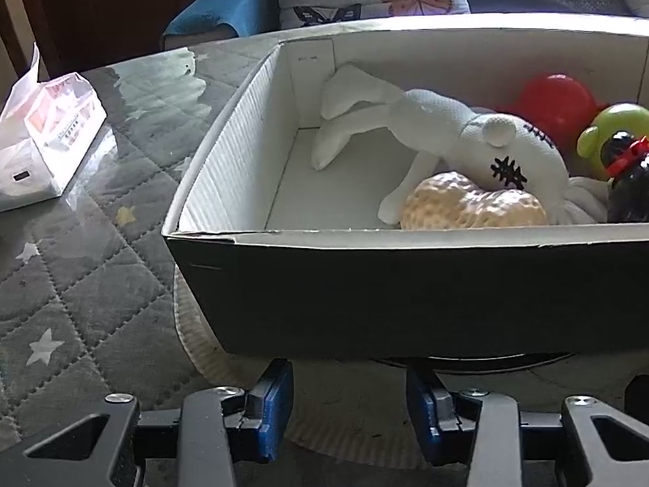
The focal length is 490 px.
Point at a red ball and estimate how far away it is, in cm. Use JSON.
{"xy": [559, 106], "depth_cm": 25.3}
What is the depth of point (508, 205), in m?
0.190
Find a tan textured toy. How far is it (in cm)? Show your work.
Pixel: (471, 206)
Opposite edges: (406, 201), (537, 199)
Size in the image = √((537 − 406)² + (201 − 199)²) = 131 px
Actual size ≈ 5.7 cm
Distance from the camera = focal length × actual size ÷ size in the image = 490 × 5.7 ÷ 131 = 21.3 cm
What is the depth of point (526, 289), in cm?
15.7
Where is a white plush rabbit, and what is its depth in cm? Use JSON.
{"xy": [453, 131], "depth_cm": 23.4}
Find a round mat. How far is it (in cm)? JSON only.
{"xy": [335, 422], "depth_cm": 18.2}
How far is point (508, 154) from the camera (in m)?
0.216
